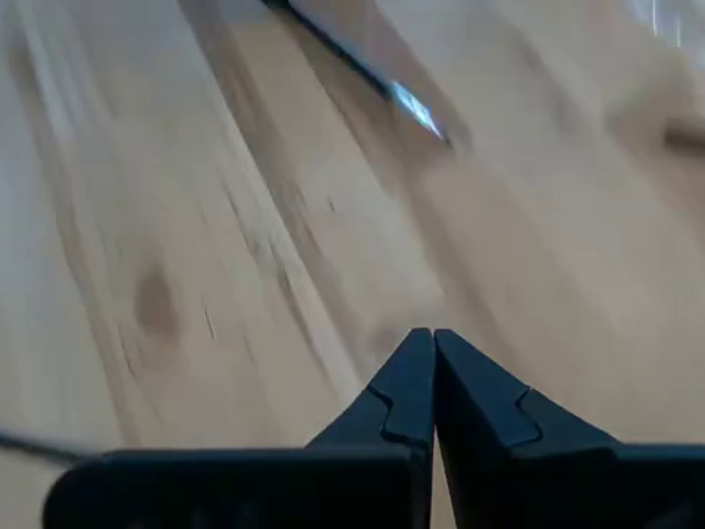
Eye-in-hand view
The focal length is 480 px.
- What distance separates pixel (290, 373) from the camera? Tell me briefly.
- The camera is 18.3 centimetres from pixel (290, 373).
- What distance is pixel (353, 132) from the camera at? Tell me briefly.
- Its depth is about 21.2 centimetres.
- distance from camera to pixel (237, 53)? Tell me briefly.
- Estimated at 24.6 centimetres.
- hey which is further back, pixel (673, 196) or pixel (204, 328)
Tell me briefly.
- Farther: pixel (204, 328)
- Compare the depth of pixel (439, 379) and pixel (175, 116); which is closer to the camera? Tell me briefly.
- That's pixel (439, 379).
